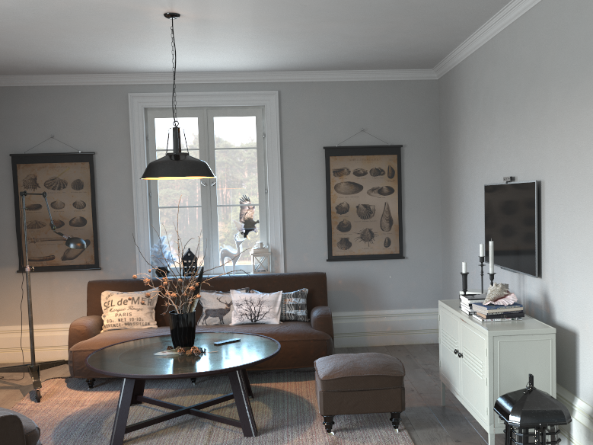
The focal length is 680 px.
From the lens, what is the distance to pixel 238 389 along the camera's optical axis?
4.29 m

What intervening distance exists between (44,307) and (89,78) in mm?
2248

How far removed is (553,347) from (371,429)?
4.31 ft

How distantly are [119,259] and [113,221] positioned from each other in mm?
375

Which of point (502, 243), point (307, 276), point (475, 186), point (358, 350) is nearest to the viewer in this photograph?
point (502, 243)

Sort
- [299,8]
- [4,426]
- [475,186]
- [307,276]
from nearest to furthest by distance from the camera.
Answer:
[4,426], [299,8], [475,186], [307,276]

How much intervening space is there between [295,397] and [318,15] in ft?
9.04

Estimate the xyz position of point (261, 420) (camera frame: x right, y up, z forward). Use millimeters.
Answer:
(-237, -1344, 4550)

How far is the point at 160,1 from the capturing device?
427cm

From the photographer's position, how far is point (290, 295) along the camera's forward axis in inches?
235

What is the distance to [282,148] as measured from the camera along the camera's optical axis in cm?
670

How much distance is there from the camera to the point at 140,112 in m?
6.65

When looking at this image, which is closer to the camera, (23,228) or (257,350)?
(257,350)

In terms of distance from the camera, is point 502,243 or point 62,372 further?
point 62,372

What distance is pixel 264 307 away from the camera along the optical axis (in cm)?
580

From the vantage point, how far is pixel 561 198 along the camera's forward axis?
382 centimetres

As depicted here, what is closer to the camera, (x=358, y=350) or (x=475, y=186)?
(x=475, y=186)

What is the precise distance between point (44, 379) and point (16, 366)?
1.15 feet

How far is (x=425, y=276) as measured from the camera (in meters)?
6.78

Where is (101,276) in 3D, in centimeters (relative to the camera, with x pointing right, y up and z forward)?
(-190, -53, 670)

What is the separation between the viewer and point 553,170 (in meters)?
3.92

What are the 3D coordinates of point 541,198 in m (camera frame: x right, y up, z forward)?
(1.52, 0.15, 4.12)

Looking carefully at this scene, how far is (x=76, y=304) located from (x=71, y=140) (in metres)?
1.59
